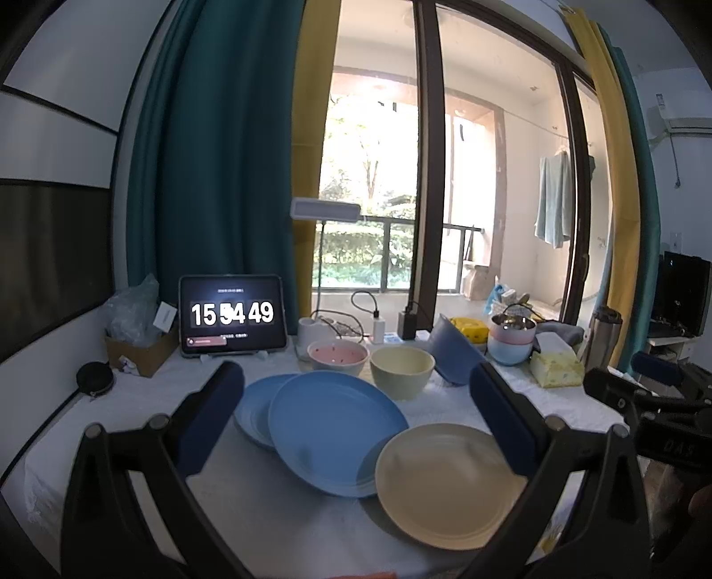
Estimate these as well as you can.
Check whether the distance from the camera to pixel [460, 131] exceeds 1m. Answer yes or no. Yes.
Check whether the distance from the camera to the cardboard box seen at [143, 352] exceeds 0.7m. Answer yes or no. No.
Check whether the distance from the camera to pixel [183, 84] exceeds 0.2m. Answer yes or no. Yes.
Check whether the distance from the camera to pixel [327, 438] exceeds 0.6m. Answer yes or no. No.
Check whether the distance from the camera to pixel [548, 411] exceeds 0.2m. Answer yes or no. Yes.
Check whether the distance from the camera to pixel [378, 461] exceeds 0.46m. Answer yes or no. No.
